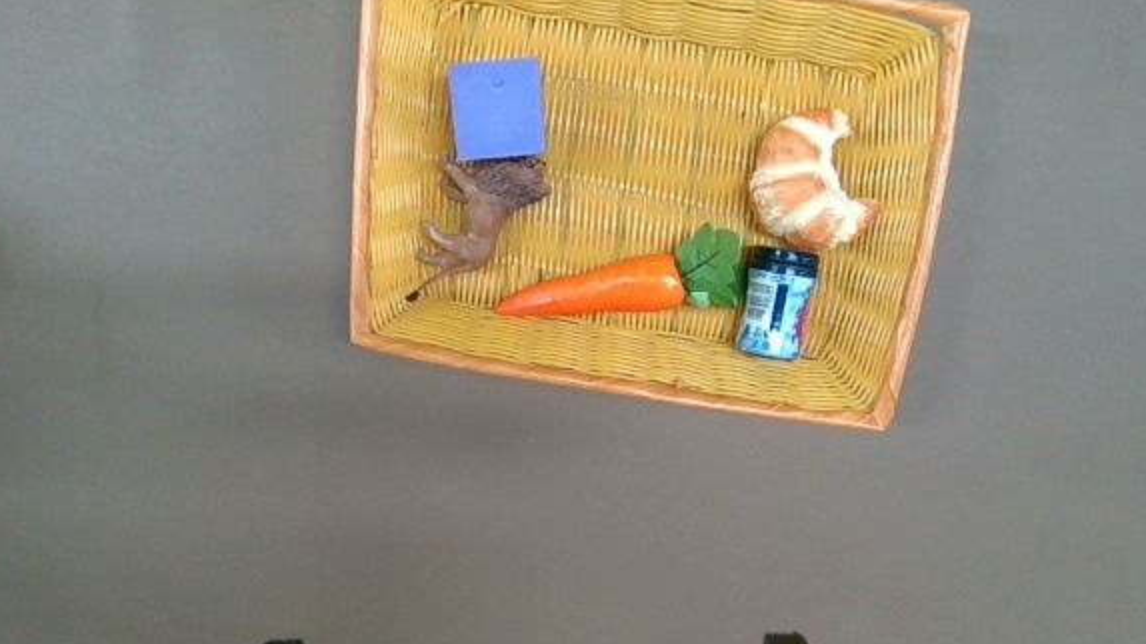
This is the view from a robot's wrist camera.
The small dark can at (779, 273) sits 54.7 cm from the camera.
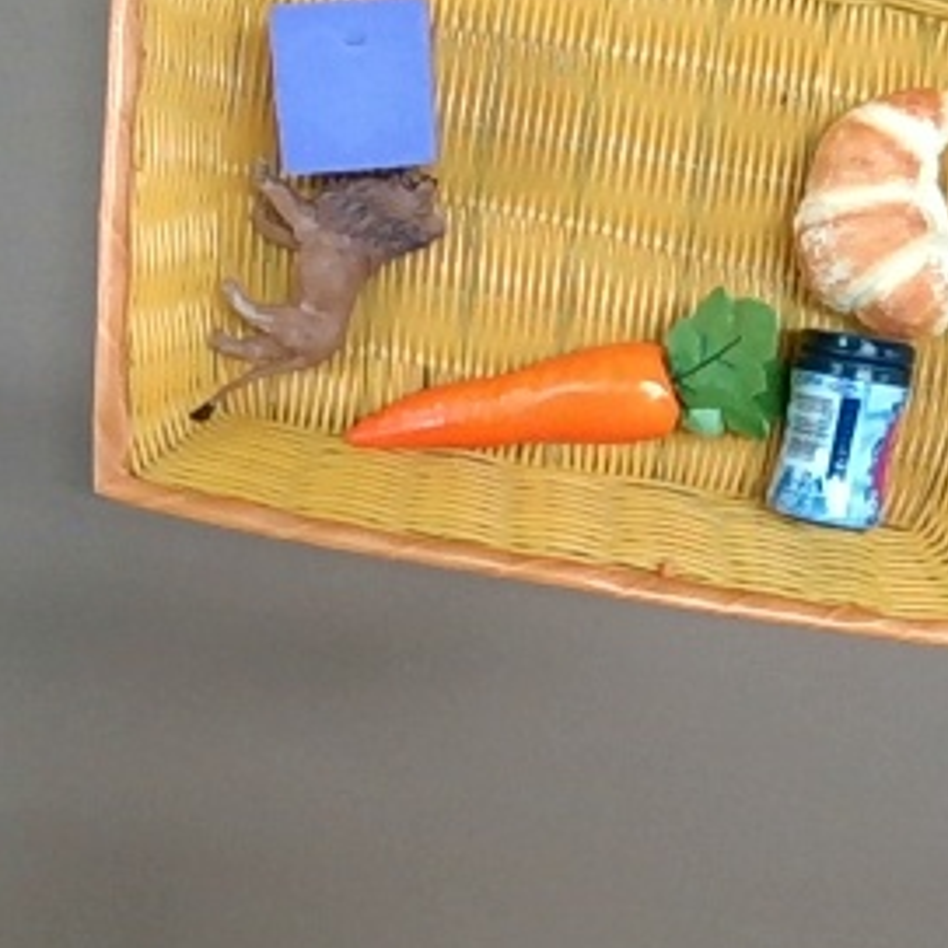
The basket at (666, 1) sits 55.4 cm from the camera.
